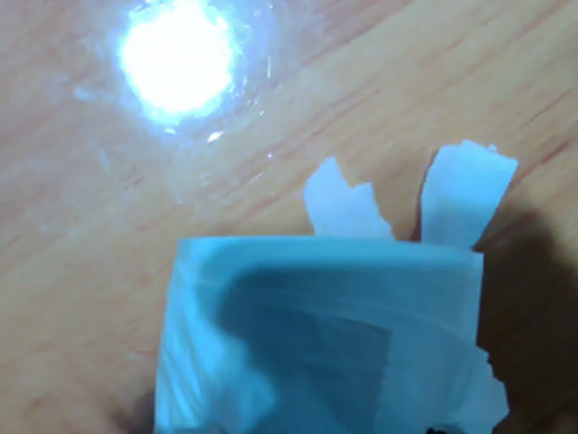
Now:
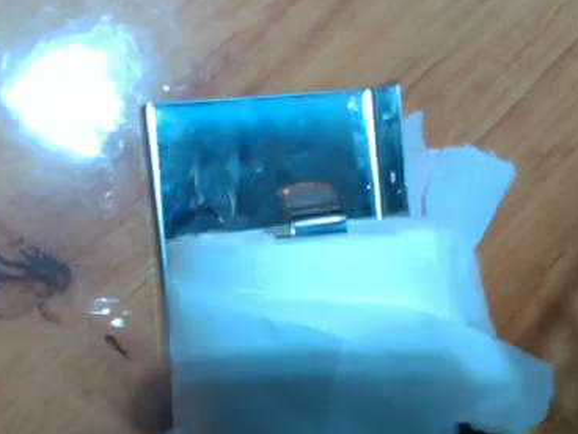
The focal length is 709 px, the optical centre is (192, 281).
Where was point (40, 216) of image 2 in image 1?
out of view
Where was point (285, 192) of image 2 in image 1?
out of view
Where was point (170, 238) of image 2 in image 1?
out of view
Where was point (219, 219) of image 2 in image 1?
out of view
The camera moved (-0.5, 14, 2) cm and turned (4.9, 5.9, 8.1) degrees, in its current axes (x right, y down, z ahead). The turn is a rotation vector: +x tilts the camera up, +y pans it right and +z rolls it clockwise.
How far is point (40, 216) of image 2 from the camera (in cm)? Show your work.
Same point in image 1: out of view, so can't triangulate
Depth ≈ 28.7 cm
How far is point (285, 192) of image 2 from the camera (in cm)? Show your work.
Same point in image 1: out of view, so can't triangulate
Depth ≈ 28.6 cm
